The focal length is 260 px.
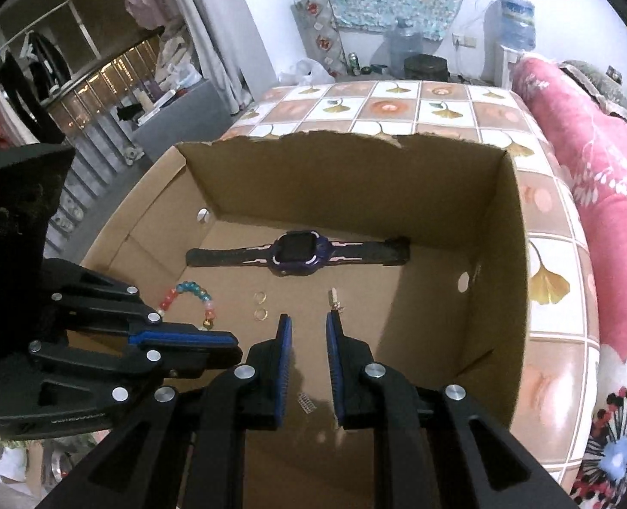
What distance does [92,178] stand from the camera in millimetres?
1681

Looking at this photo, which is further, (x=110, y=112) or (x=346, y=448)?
(x=110, y=112)

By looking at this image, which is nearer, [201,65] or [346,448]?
[346,448]

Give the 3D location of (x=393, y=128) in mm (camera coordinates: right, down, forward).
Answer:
(117, -183, 341)

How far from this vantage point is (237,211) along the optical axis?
0.964ft

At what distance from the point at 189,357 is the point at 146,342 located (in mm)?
23

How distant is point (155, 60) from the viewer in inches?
66.42

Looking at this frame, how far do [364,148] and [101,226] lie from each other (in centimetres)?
202.6

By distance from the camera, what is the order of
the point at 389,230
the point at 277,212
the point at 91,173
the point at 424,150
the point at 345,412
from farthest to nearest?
1. the point at 91,173
2. the point at 277,212
3. the point at 389,230
4. the point at 424,150
5. the point at 345,412

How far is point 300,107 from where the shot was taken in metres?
0.454

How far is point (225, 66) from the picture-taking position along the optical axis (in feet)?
4.611

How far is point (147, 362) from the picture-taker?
0.304 feet

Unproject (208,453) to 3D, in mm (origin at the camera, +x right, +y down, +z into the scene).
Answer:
(-24, 46, 45)

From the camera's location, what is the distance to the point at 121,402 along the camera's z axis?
68 millimetres

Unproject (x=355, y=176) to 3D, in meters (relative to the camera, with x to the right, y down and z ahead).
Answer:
(0.031, -0.058, 0.187)

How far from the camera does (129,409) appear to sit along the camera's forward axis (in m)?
0.070

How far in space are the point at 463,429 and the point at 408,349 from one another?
134 mm

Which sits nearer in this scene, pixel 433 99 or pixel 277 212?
pixel 277 212

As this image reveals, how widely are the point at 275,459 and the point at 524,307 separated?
19.0 cm

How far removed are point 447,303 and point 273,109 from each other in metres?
0.482

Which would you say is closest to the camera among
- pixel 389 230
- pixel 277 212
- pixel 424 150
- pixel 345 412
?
pixel 345 412

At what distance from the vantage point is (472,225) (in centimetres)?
17.3

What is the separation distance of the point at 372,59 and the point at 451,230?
201.8cm
